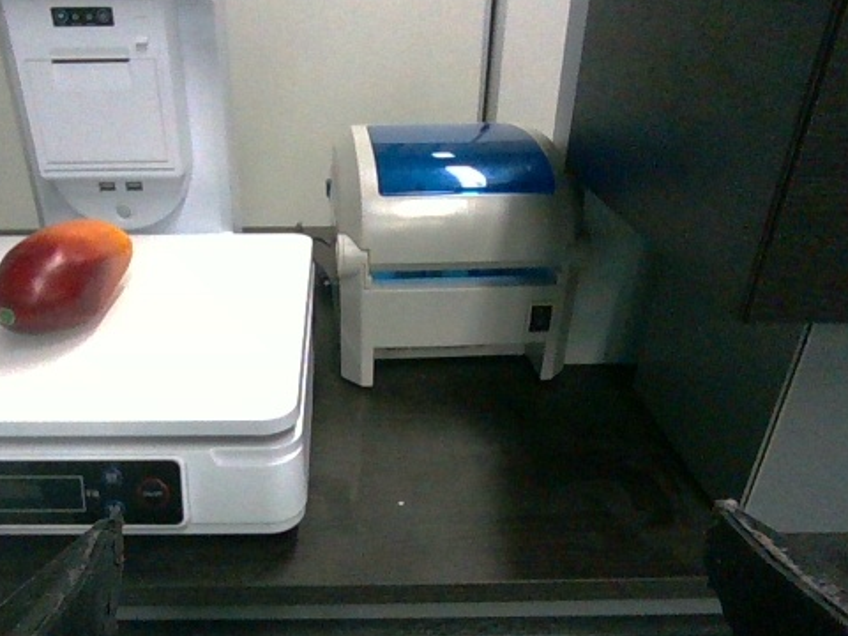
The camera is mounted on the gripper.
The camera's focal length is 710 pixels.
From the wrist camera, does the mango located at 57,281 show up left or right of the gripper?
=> Left.
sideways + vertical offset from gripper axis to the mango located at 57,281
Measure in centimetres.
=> Left by 17.5 centimetres; down by 8.8 centimetres.
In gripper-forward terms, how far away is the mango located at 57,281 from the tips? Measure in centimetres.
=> 30.0 centimetres.
